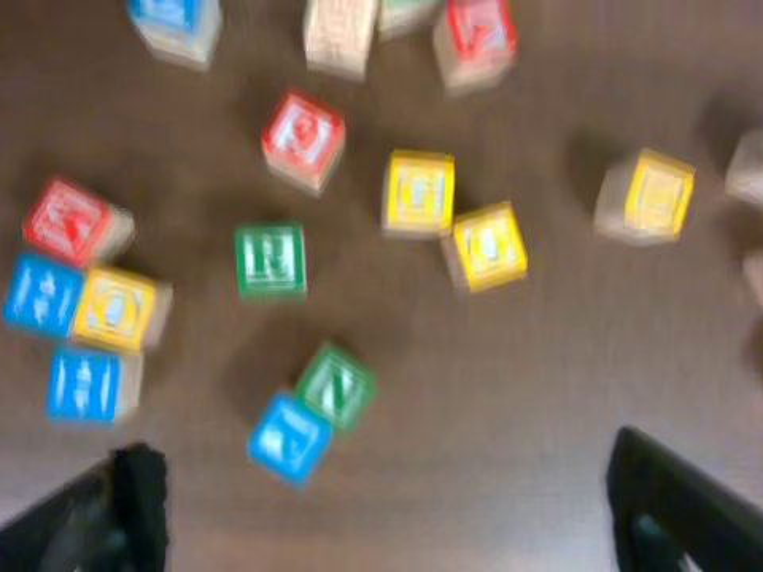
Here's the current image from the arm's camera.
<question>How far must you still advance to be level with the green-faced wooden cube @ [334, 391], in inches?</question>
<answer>4.9 in</answer>
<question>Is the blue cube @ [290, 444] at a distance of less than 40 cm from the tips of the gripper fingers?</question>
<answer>yep</answer>
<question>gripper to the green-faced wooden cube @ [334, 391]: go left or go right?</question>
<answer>left</answer>
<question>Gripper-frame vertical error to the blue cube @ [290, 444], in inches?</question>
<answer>down 3.9 in</answer>
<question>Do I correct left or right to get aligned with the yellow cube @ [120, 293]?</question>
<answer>left</answer>
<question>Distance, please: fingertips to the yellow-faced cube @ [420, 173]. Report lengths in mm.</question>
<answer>175 mm</answer>
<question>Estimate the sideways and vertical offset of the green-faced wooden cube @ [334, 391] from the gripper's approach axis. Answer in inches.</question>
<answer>left 0.6 in, down 3.1 in</answer>
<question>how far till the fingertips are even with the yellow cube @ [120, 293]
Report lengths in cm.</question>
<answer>13.8 cm</answer>
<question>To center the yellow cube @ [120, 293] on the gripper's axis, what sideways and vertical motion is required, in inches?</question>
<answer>left 4.5 in, down 1.3 in</answer>
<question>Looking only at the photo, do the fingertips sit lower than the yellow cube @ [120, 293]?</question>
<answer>yep</answer>
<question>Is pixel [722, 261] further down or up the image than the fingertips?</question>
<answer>up</answer>
